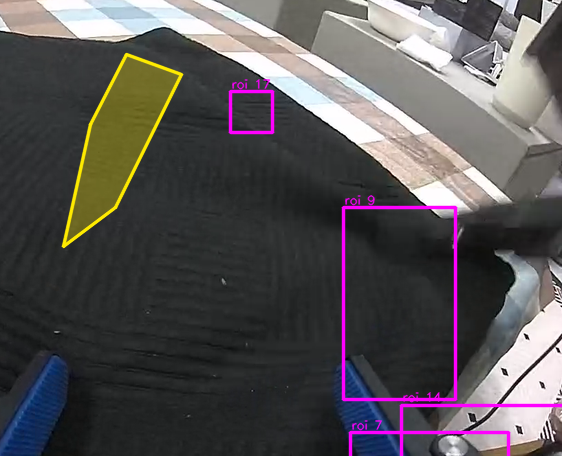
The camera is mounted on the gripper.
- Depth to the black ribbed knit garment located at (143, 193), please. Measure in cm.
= 18.5
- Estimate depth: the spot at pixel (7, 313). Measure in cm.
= 11.7
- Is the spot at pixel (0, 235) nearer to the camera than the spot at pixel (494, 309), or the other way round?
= spot at pixel (0, 235)
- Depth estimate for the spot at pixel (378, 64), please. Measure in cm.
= 61.7
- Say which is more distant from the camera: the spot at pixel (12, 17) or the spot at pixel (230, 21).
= spot at pixel (230, 21)
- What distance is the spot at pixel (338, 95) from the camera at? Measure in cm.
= 50.7
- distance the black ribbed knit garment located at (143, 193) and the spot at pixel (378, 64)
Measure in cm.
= 53.9
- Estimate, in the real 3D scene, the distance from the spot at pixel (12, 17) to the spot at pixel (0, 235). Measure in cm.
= 48.1
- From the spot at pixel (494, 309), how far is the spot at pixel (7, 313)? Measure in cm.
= 21.6
